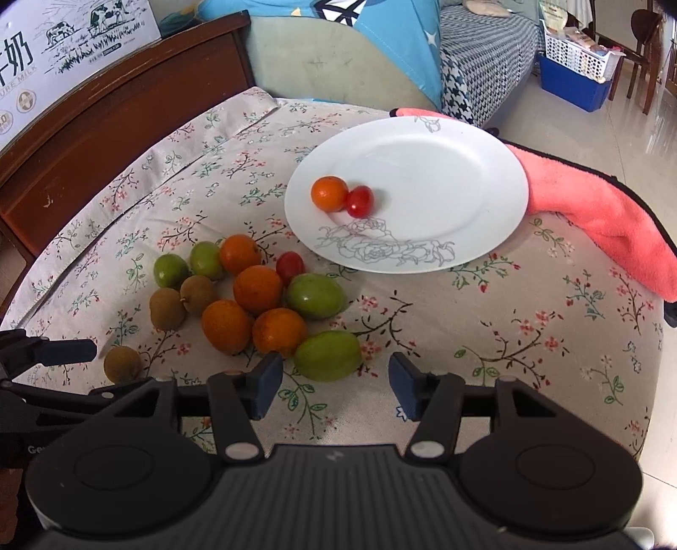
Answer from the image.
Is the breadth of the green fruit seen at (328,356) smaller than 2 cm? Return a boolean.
false
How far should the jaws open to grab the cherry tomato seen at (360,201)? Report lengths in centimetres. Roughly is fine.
Maybe 2 cm.
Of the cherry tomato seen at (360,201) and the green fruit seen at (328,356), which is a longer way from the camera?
The cherry tomato, by depth.
